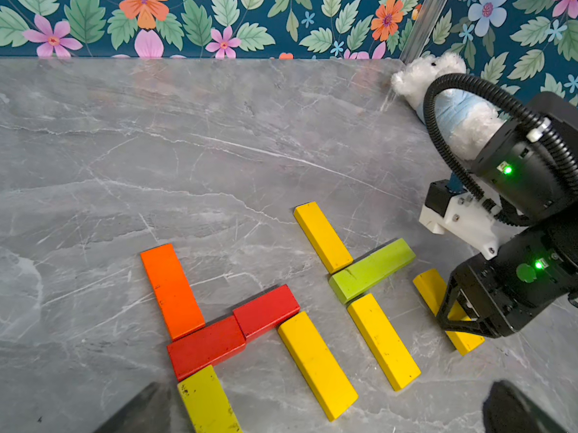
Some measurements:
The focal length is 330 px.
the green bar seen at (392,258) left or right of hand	right
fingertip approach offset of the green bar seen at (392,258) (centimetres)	27.7
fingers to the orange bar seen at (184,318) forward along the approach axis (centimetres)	15.8
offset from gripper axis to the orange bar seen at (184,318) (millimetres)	left by 135 and down by 123
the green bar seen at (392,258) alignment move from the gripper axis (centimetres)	right by 7.0 and down by 14.4
